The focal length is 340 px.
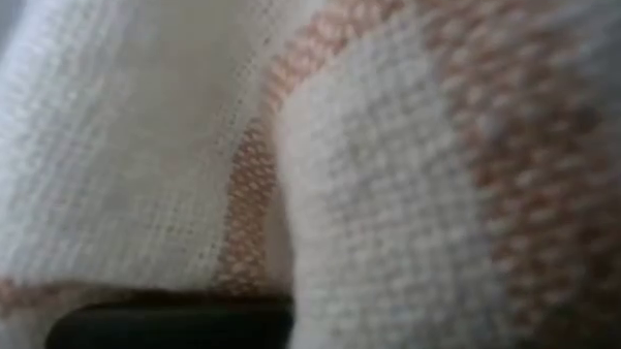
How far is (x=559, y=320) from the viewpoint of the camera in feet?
0.115

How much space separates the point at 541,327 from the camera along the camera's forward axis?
0.115 feet

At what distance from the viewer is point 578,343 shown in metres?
0.035

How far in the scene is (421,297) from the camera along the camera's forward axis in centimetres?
4.1

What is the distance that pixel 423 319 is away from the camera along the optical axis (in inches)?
1.61

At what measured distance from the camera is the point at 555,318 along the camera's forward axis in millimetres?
35
